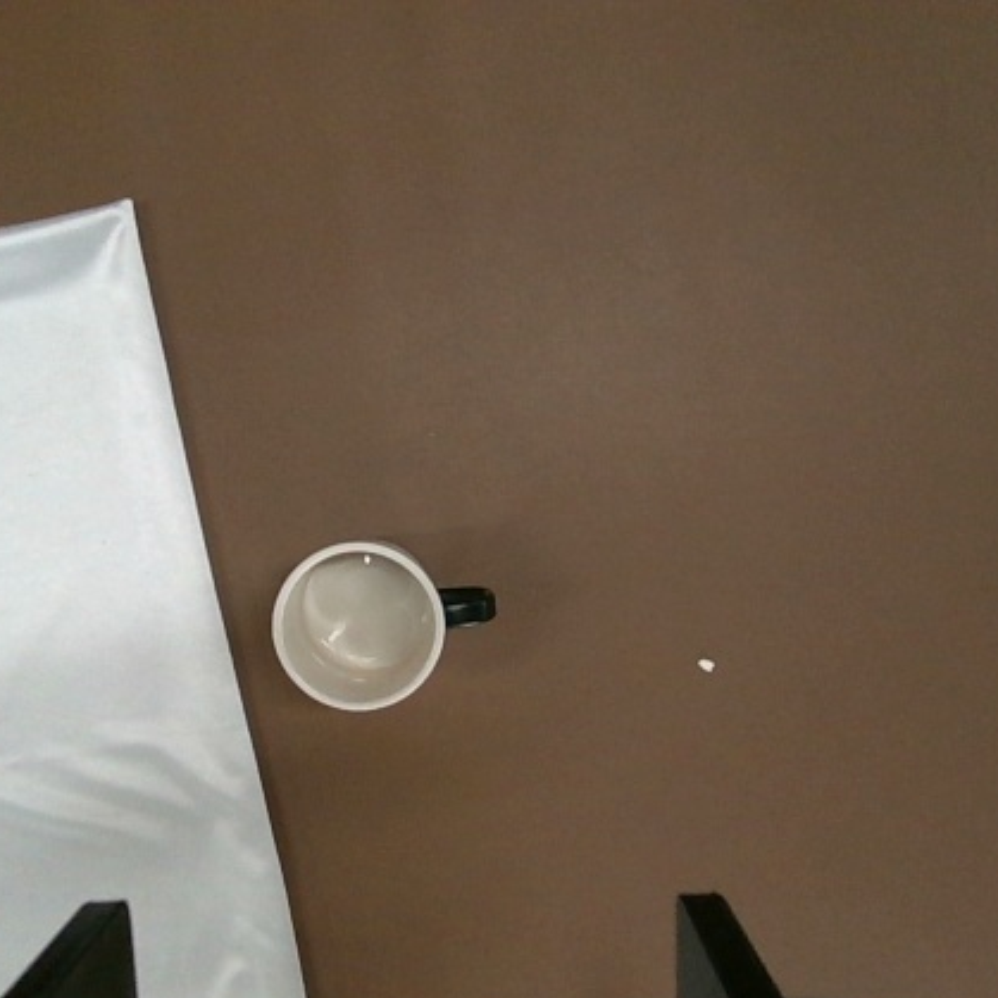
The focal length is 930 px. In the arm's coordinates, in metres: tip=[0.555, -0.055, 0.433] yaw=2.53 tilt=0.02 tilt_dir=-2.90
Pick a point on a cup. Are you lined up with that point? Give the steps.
Cup: pixel (358, 618)
Where the gripper would land: (433, 618)
Error right in the picture ≈ -0.050 m
Error up in the picture ≈ -0.009 m
Picture right, in the arm's axes = (cos(yaw), sin(yaw)) = (cos(2.53), sin(2.53)) = (-0.819, 0.574)
Picture up, in the arm's axes = (-sin(yaw), cos(yaw)) = (-0.574, -0.819)
Move = error right × picture right + error up × picture up = -0.050 × (-0.819, 0.574) + (-0.009) × (-0.574, -0.819) = (0.046, -0.021) m
Goal = tip + move = (0.555, -0.055) + (0.046, -0.021) = (0.601, -0.076) m
Length of the move = √(0.046² + (-0.021)²) = 0.051 m
Lined up (within 0.02 m)? 0.051 ≥ 0.02, so no
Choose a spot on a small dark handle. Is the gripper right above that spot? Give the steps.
Small dark handle: pixel (465, 606)
Where the gripper would land: (433, 618)
Error right in the picture ≈ 0.019 m
Error up in the picture ≈ 0.005 m
Picture right, in the arm's axes = (cos(yaw), sin(yaw)) = (cos(2.53), sin(2.53)) = (-0.819, 0.574)
Picture up, in the arm's axes = (-sin(yaw), cos(yaw)) = (-0.574, -0.819)
Move = error right × picture right + error up × picture up = 0.019 × (-0.819, 0.574) + 0.005 × (-0.574, -0.819) = (-0.018, 0.007) m
Goal = tip + move = (0.555, -0.055) + (-0.018, 0.007) = (0.537, -0.048) m
Length of the move = √((-0.018)² + 0.007²) = 0.019 m
Lined up (within 0.02 m)? 0.019 < 0.02, so yes
